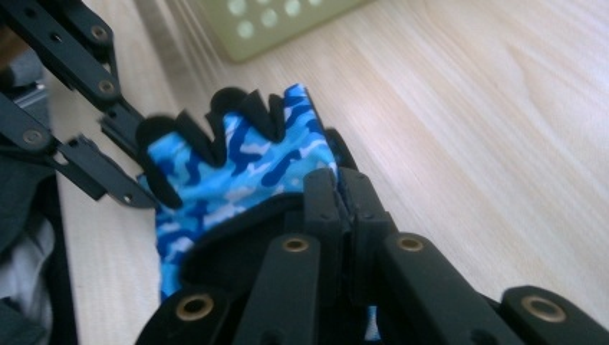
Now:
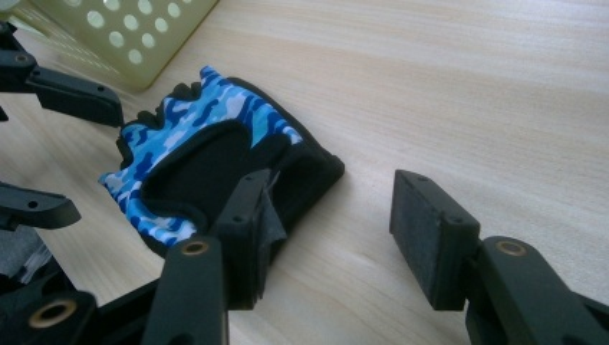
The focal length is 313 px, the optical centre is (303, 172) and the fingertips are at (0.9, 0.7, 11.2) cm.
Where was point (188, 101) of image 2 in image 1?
[265, 140]
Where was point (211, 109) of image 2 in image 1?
[289, 164]
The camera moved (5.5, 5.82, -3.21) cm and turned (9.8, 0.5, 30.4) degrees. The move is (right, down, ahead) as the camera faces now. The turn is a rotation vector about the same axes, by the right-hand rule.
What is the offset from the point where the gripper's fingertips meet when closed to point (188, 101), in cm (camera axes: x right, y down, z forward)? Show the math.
Match in image 1: (265, 140)
Lens distortion: small
Corrected for the turn = (265, 140) rotated by (-9.8, -0.5, -30.4) degrees = (265, 216)
Shift in y = 216 - 101 = 115 px
Pixels from centre = 216 - 172 = 44 px
Depth = (focal length × move down - pixels from centre × move ahead) / shift = (313 × 5.82 - 44 × (-3.21)) / 115 = (1821.66 - (-141.24)) / 115 = 1962.9 / 115 = 17.1 cm
Right of the camera = (x - centre x) × depth / focal length = (188 - 303) × 17.1 / 313 = -6.3 cm
Down from the camera = (y - centre y) × depth / focal length = (101 - 172) × 17.1 / 313 = -3.9 cm
Offset = (right, down, depth) - fingertips = (-6.3, -3.9, 17.1) - (0.9, 0.7, 11.2) = (-7.2, -4.6, 5.9) cm
Would closing now pinch that exact spot? no
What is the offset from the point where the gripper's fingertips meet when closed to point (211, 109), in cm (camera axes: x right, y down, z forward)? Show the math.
Match in image 1: (289, 164)
Lens distortion: small
Corrected for the turn = (289, 164) rotated by (-9.8, -0.5, -30.4) degrees = (298, 224)
Shift in y = 224 - 109 = 115 px
Pixels from centre = 224 - 172 = 52 px
Depth = (focal length × move down - pixels from centre × move ahead) / shift = (313 × 5.82 - 52 × (-3.21)) / 115 = (1821.66 - (-166.92)) / 115 = 1988.58 / 115 = 17.3 cm
Right of the camera = (x - centre x) × depth / focal length = (211 - 303) × 17.3 / 313 = -5.1 cm
Down from the camera = (y - centre y) × depth / focal length = (109 - 172) × 17.3 / 313 = -3.5 cm
Offset = (right, down, depth) - fingertips = (-5.1, -3.5, 17.3) - (0.9, 0.7, 11.2) = (-6.0, -4.2, 6.1) cm
Would closing now pinch that exact spot? no
